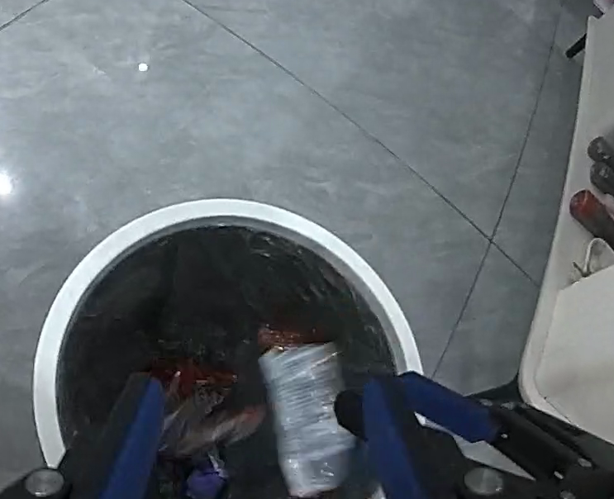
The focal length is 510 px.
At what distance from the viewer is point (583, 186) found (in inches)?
28.97

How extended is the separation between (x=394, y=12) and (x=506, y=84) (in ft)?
0.965

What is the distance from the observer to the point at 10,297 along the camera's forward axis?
1.572 feet

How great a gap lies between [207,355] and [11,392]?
21.3cm

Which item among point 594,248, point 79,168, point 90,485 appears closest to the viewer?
point 90,485

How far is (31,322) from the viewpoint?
48.1 centimetres

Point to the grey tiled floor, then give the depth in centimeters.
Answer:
[107, 44], 65.5 centimeters

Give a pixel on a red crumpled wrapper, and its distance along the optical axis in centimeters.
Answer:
(202, 411), 43.7 centimeters

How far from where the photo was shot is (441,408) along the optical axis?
0.233m

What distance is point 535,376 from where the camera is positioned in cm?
53.6

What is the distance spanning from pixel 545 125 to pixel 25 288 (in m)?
1.050

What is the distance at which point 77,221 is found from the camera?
0.544 meters

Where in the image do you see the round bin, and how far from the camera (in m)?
(53, 325), 0.252 m

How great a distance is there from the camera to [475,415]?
0.223m

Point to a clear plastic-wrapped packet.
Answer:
(309, 420)

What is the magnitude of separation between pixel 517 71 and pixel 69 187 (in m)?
1.004

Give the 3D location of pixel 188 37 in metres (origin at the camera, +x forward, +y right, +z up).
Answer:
(0.717, -0.177, 0.327)

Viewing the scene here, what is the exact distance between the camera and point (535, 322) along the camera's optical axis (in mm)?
574

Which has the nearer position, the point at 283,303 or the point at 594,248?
the point at 283,303

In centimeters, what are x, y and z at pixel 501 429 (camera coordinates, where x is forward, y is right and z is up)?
(22.0, 9.4, -8.5)

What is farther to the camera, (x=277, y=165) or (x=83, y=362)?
(x=277, y=165)
